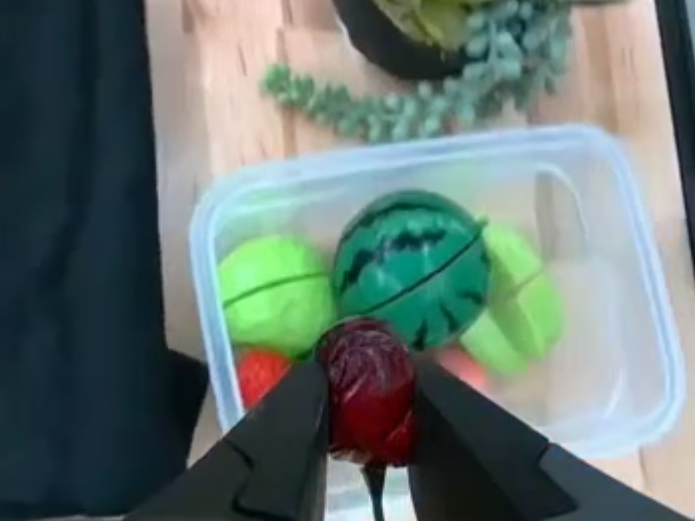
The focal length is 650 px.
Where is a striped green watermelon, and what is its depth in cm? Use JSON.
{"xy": [411, 271], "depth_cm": 23.2}
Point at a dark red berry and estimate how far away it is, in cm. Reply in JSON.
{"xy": [367, 385], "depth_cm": 9.5}
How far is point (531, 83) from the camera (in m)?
0.291
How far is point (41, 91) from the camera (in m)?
0.270
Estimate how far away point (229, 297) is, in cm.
25.3
